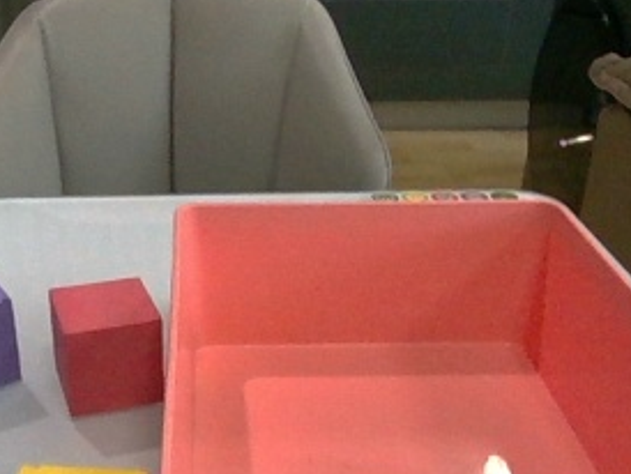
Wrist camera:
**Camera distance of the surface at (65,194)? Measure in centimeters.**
It's 104.8 centimeters away.

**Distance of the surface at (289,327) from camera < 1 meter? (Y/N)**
Y

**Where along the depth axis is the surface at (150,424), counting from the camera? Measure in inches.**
Approximately 21.5 inches.

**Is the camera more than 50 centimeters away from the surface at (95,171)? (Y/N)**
Y

